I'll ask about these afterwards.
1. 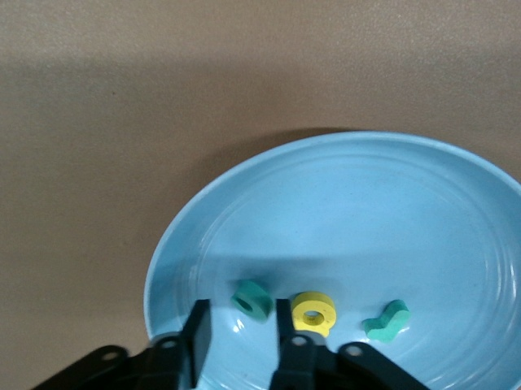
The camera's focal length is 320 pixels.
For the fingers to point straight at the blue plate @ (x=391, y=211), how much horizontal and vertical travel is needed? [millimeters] 72 right, then 57 up
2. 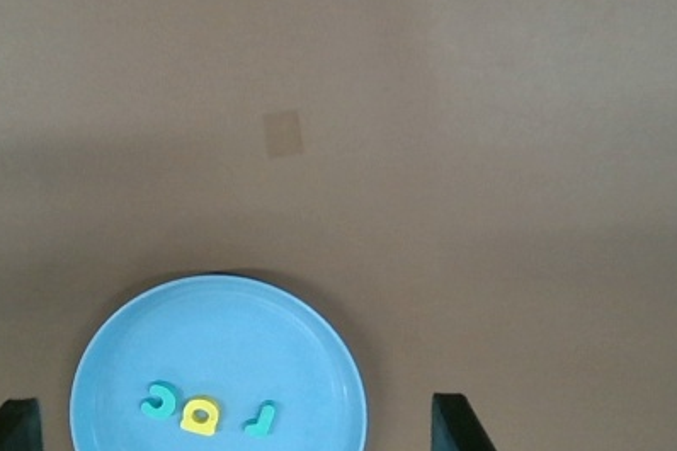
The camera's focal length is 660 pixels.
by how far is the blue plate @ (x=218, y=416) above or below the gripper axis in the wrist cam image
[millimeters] 137 down
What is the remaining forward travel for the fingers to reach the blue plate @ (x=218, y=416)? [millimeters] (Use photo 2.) 277
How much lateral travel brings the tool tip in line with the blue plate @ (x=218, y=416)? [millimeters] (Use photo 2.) 34 left
